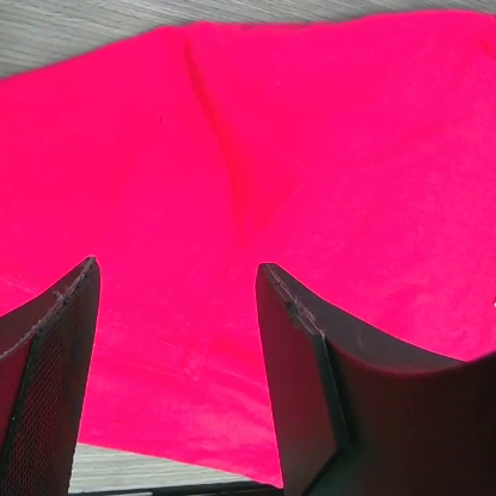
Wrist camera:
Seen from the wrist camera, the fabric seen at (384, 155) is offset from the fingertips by 15 cm to the right.
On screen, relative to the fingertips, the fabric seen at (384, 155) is higher.
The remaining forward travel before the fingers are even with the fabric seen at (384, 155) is 17 cm.
